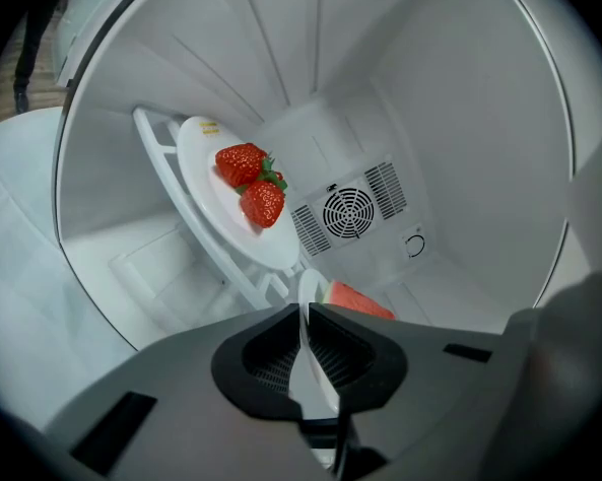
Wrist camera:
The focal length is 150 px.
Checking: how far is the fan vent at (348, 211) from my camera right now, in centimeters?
Roughly 21.5 cm from the viewpoint.
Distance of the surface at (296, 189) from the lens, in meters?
It's about 0.218 m away.
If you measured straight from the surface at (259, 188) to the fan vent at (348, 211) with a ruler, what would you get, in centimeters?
Around 15.4 cm, point to point.
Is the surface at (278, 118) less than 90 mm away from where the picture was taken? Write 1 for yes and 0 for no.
0
